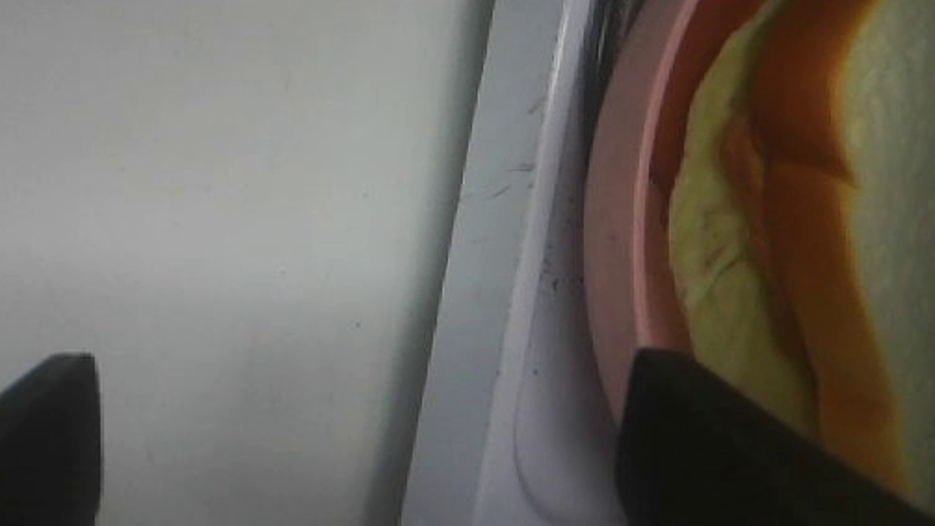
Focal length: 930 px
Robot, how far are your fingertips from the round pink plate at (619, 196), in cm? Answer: 10.7 centimetres
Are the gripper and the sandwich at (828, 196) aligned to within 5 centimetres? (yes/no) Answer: No
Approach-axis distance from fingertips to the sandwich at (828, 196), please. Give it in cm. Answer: 9.5 centimetres
